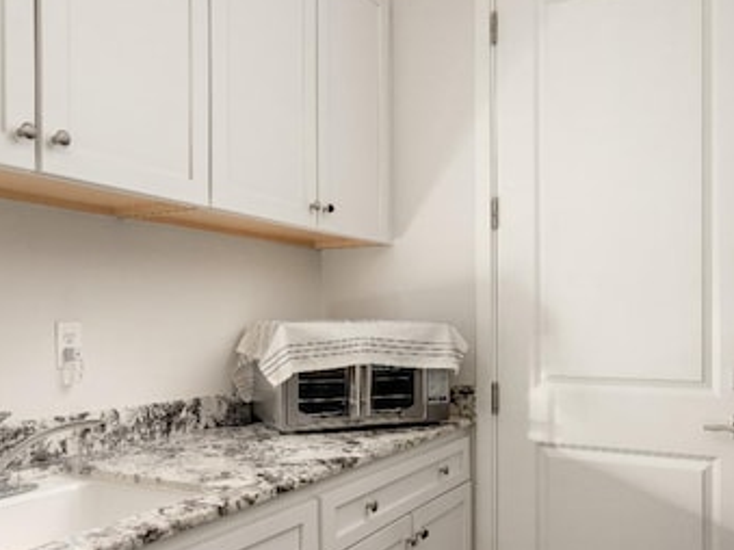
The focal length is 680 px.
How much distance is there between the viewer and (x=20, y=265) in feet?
4.97

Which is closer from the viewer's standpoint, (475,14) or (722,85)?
(722,85)

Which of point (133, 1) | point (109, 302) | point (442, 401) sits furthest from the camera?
point (442, 401)

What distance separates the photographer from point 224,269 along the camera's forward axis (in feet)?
6.87

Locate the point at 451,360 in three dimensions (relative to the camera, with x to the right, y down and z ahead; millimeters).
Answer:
(253, 258, 2019)

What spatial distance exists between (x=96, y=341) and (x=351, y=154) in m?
0.95

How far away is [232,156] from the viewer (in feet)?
5.44

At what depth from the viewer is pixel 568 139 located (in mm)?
2122

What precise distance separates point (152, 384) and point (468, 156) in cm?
123

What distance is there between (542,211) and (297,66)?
2.81 feet

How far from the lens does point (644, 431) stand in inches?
76.7

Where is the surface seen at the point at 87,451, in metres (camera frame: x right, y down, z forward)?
(-0.66, 0.42, 1.60)

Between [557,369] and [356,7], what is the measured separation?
1295 millimetres

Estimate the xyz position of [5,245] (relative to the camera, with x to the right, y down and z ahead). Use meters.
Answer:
(-0.78, -0.06, 1.49)

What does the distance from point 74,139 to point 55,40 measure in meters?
0.17

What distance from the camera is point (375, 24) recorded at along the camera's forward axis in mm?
2329

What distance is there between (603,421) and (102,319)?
1436 millimetres

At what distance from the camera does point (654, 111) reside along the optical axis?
201cm

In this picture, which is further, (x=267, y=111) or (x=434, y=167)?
(x=434, y=167)

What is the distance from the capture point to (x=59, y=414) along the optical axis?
1.56m

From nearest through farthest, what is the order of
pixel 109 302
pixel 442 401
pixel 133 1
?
1. pixel 133 1
2. pixel 109 302
3. pixel 442 401

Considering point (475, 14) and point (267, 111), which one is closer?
point (267, 111)

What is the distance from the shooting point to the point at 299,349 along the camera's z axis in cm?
185
